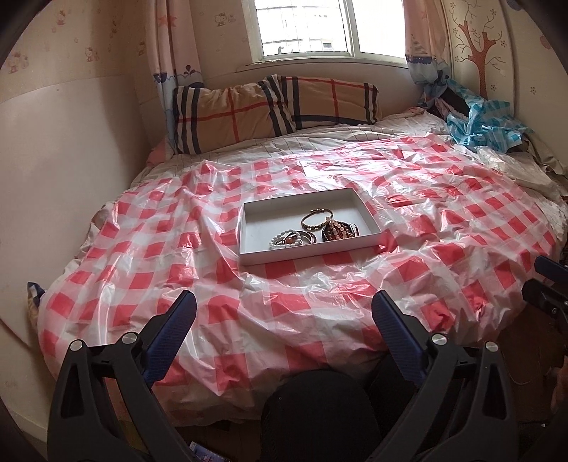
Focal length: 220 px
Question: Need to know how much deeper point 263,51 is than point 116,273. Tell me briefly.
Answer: Around 69.2 centimeters, I think.

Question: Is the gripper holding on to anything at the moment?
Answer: No, the black gripper fingers aren't holding anything.

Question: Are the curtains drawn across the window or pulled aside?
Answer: They are pulled aside, leaving the window uncovered.

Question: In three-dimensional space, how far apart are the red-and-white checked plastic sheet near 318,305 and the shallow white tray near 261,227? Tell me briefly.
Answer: ~26.4 centimeters

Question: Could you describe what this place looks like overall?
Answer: It looks like a bedroom or sitting area with a wide surface draped in a red-and-white checked sheet, on which a shallow white tray holds a few bracelet-like loops. Two tan cushions with dark and red stripes sit at the back beneath a bright window with curtains at its sides. Black gripper fingers show along the bottom and right edge, and a tree design decorates the wall at the right.

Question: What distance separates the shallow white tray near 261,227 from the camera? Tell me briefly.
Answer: Maybe 52.1 centimeters.

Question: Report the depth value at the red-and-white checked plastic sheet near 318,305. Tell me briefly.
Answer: 30.9 centimeters, roughly.

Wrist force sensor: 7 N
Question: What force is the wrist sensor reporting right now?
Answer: 7 N

